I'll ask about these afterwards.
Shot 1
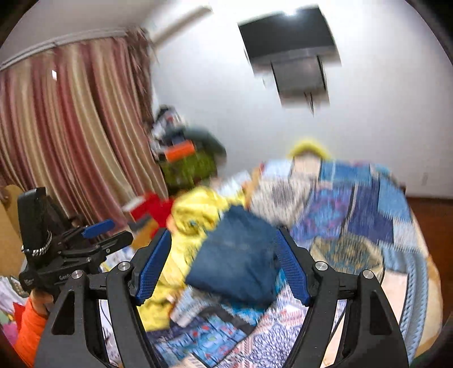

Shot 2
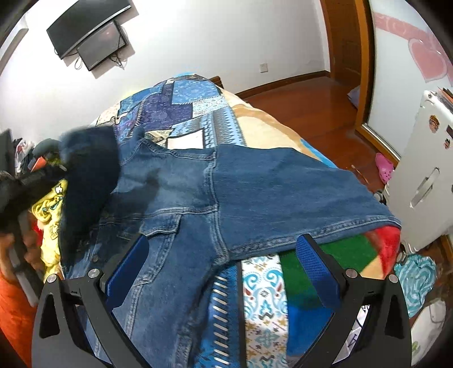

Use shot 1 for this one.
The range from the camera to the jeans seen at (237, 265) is 38.9 centimeters.
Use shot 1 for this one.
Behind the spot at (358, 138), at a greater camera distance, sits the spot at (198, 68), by 43.8 centimeters.
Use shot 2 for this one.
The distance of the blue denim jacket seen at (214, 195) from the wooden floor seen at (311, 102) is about 148.1 centimeters.
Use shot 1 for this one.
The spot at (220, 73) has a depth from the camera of 142.0 centimeters.
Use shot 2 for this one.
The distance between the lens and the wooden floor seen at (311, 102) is 125.3 centimeters.
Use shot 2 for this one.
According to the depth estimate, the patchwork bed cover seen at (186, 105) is 61.0 centimeters from the camera.
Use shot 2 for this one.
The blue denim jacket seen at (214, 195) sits 26.7 centimeters from the camera.
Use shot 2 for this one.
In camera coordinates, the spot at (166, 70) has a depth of 121.3 centimeters.
